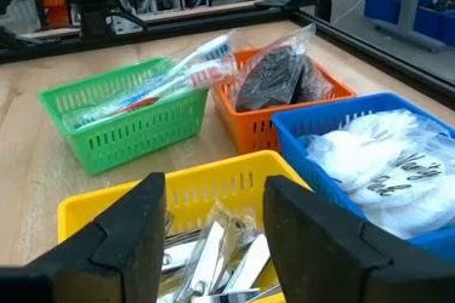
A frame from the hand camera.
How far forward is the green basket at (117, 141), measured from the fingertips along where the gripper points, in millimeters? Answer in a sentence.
The green basket at (117, 141) lies ahead of the gripper tips, along the gripper axis, by 257 mm.

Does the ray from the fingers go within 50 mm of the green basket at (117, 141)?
no

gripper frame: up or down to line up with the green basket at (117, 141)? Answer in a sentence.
For pointing at the green basket at (117, 141), the required vertical shift in the tool frame is down.

